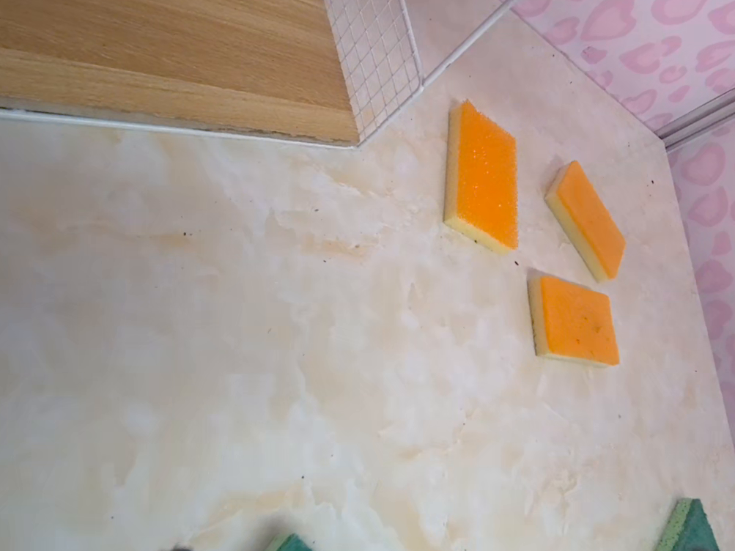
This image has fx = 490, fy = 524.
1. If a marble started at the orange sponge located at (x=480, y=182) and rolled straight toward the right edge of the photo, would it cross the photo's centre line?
no
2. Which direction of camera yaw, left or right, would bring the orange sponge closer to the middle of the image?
right
